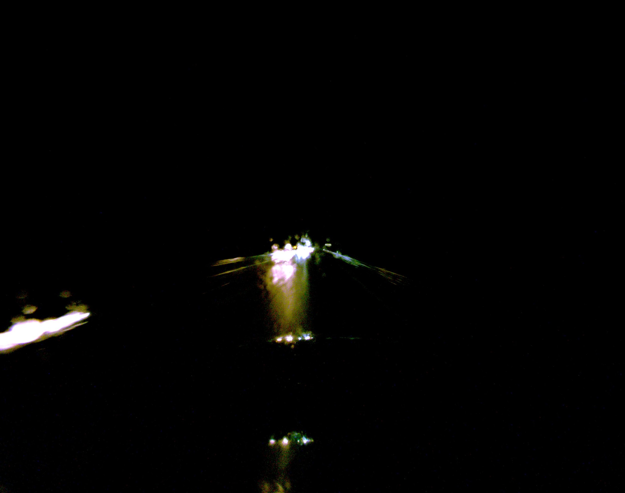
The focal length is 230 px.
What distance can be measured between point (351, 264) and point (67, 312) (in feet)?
53.2

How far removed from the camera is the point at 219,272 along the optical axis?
5.76 m

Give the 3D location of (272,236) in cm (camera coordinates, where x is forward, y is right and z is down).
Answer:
(3638, -685, -126)

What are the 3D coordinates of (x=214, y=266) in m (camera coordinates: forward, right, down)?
(5.90, -2.58, 0.54)

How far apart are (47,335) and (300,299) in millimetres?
5163

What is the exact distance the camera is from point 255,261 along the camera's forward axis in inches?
958

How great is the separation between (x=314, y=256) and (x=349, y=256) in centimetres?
4869

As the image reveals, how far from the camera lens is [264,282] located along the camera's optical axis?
401 inches

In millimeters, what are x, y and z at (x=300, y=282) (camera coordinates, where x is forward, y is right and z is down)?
(10186, -699, 1606)

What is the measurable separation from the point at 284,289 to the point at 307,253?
44.7m

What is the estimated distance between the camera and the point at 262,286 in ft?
30.4

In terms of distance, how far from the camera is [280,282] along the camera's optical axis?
10.3 meters

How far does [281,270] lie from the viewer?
24.0m

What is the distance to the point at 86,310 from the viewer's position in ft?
9.15

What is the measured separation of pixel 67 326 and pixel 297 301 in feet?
15.4

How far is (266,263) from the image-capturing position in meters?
22.9

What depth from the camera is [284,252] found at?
24.2m
